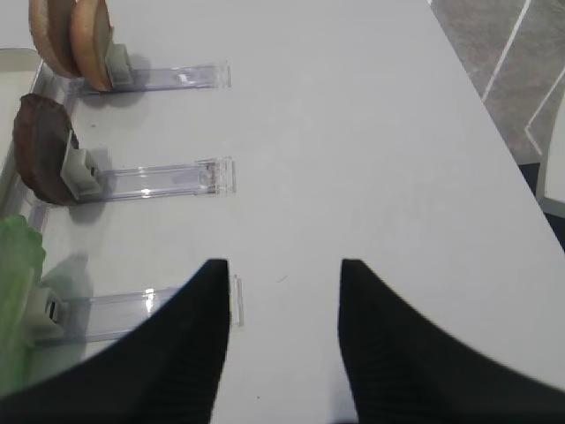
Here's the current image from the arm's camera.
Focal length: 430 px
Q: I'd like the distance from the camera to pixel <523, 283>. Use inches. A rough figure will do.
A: approximately 14 in
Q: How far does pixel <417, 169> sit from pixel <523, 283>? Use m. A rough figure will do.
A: approximately 0.13 m
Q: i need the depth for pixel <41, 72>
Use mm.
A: approximately 460 mm
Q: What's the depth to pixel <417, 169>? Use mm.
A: approximately 414 mm
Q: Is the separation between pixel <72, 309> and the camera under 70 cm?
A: yes
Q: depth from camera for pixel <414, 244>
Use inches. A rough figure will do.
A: approximately 14 in
